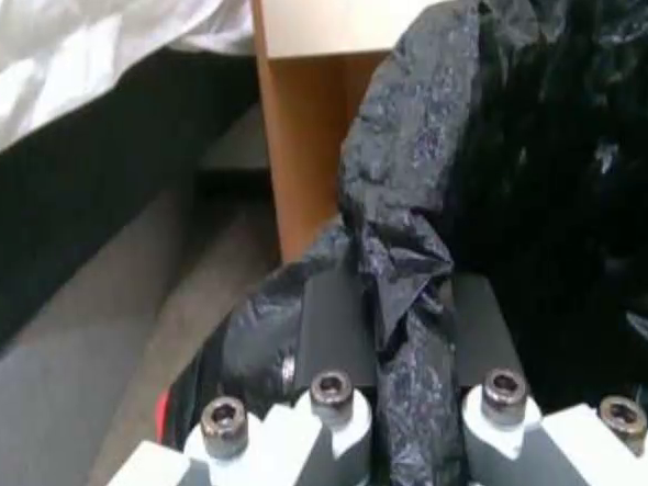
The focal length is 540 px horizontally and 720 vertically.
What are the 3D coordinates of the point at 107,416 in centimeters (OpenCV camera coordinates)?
(-24.6, 14.8, 61.5)

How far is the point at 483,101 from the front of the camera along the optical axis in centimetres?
13.4

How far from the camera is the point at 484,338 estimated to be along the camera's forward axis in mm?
106

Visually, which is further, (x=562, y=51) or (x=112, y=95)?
(x=112, y=95)

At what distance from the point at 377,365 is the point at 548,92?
89mm

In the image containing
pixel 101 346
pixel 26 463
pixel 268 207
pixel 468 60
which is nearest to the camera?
pixel 468 60

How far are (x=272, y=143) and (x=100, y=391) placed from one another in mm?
291

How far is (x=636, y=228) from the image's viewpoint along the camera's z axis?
186mm

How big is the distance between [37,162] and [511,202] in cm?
38.2

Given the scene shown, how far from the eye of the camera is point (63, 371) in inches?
20.58

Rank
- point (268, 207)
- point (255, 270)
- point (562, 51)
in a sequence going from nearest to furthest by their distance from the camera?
point (562, 51), point (255, 270), point (268, 207)

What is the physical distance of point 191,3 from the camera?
50.4 cm

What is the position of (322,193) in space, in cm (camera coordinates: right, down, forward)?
(-0.2, -5.5, 79.3)

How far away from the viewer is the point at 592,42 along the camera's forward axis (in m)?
0.155

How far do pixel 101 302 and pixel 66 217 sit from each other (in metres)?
0.154

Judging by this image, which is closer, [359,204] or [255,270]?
[359,204]

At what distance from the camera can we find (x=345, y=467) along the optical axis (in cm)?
9.2

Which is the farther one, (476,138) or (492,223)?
(492,223)

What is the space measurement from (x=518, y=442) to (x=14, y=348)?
0.460 m

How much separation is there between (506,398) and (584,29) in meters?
0.101

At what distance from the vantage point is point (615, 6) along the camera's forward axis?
155mm

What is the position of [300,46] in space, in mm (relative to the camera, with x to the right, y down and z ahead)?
(-26, -167, 613)

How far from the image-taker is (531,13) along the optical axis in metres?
0.143
